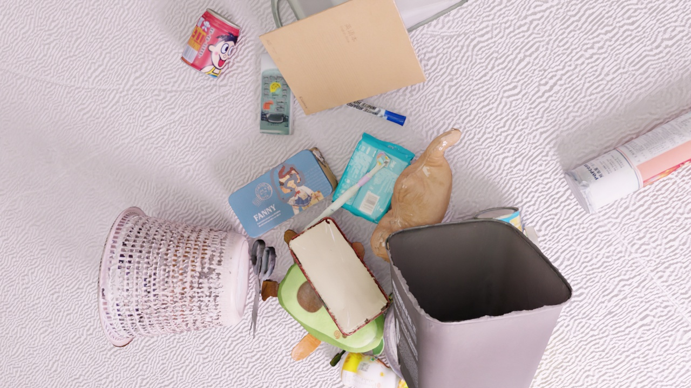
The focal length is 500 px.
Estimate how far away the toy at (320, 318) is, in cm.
82.2
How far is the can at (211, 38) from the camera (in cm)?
80.1
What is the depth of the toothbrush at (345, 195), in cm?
77.7
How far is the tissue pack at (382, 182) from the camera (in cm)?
79.8
